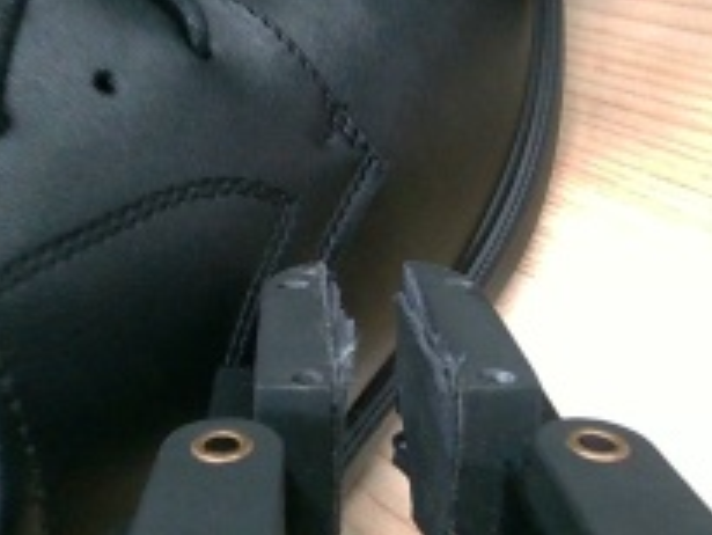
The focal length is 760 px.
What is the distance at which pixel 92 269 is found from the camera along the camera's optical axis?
0.101m

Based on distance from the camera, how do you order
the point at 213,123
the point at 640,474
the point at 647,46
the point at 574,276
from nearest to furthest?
the point at 640,474 < the point at 213,123 < the point at 574,276 < the point at 647,46

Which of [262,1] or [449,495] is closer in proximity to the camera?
[449,495]

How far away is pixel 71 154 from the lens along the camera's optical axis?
3.99 inches

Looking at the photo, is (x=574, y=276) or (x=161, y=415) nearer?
(x=161, y=415)

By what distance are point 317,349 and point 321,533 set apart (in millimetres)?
19

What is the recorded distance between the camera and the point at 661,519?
0.205ft

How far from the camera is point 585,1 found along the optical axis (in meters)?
0.194

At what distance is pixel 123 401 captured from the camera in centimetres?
8.8

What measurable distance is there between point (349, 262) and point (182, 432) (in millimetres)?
50

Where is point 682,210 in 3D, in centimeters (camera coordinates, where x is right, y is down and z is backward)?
(6.7, -1.2, -16.2)

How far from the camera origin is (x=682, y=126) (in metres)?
0.171

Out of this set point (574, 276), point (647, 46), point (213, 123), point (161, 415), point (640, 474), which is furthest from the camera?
point (647, 46)

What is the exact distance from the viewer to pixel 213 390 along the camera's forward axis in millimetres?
93

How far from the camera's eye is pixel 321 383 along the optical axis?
7.6 cm

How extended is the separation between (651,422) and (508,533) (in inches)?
3.01

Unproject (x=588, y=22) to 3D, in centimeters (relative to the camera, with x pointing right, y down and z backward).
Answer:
(5.7, -6.0, -19.1)

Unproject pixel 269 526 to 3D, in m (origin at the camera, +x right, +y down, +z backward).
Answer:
(-0.007, 0.021, -0.060)

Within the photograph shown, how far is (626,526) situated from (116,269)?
2.83 inches

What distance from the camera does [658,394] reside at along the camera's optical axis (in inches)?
5.75

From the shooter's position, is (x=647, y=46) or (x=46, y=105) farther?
(x=647, y=46)

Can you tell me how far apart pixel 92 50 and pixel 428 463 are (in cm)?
7.2
